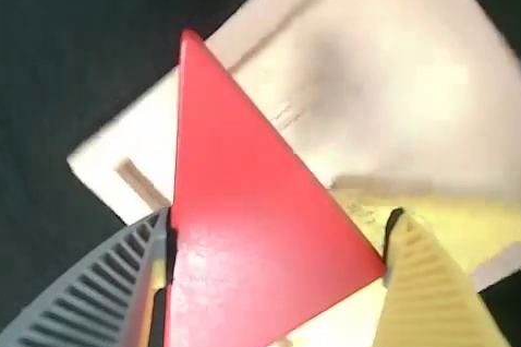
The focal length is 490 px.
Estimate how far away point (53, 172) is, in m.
0.160
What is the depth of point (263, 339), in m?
0.128
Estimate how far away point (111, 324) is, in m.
0.088
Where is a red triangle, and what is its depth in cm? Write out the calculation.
Position in the image: (270, 252)
Edges: (171, 218), (357, 229)
Apparent span = sqrt((357 - 171)**2 + (229 - 218)**2) = 186 px
Real span ~ 4.5 cm
Depth = focal length * real span / apparent span = 490 * 4.5 / 186 = 11.9 cm
